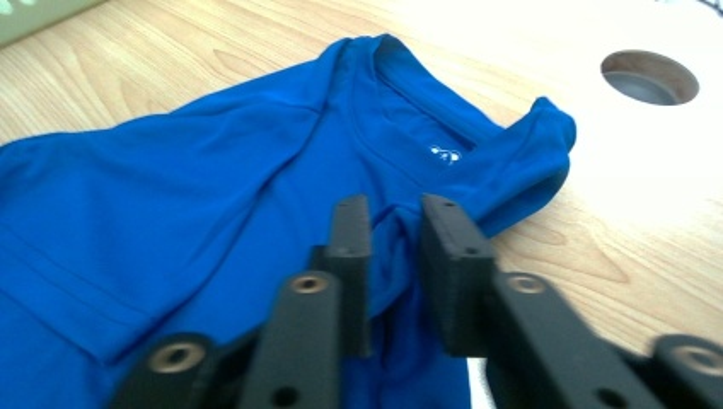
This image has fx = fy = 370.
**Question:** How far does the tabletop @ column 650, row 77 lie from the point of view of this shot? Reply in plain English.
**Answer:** 20.6 centimeters or so.

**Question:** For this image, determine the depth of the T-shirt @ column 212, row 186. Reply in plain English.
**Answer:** Approximately 17.4 centimeters.

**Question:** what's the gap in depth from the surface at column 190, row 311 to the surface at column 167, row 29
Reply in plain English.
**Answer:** About 11.4 centimeters further away.

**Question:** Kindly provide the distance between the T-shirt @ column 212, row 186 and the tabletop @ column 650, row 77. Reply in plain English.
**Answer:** approx 24.4 centimeters

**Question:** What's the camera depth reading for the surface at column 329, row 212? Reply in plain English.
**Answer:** About 16.4 centimeters.

